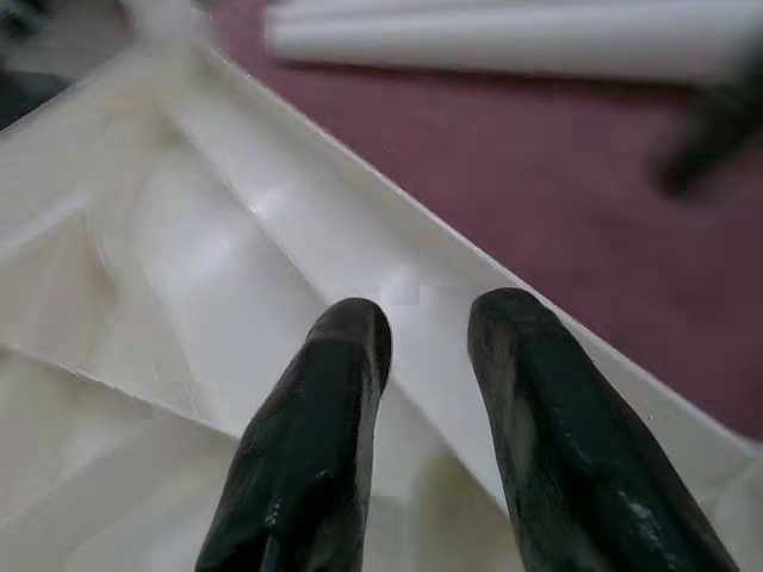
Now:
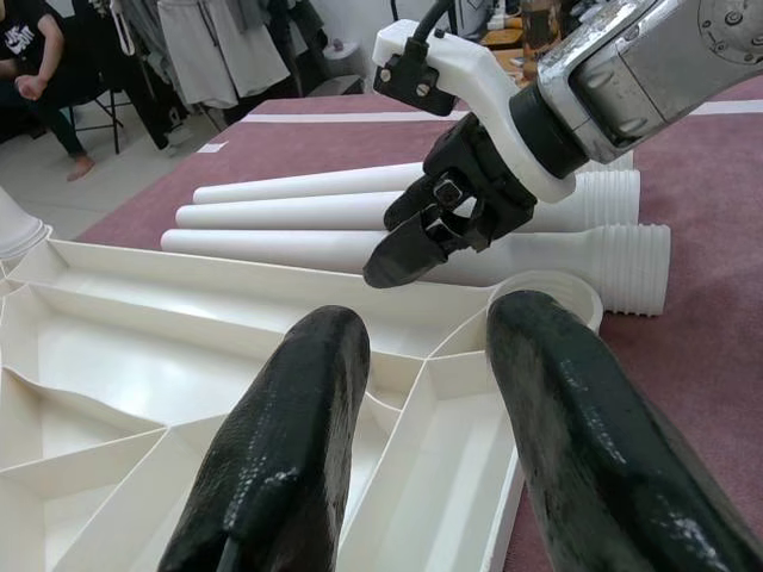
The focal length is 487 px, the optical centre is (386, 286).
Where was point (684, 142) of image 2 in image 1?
out of view
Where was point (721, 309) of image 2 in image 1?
out of view
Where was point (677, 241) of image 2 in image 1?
out of view
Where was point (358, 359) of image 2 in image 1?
on the gripper
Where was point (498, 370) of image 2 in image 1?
on the gripper
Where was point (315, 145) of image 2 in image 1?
out of view
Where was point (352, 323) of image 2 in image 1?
on the gripper
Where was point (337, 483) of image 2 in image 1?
on the gripper
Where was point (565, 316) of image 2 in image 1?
on the gripper
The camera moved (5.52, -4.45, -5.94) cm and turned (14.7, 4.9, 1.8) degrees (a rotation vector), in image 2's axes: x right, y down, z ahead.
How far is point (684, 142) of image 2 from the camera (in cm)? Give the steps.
Same point in image 1: out of view, so can't triangulate
Estimated depth: about 38.9 cm
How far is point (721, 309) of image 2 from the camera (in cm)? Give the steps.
Same point in image 1: out of view, so can't triangulate
Estimated depth: about 26.2 cm
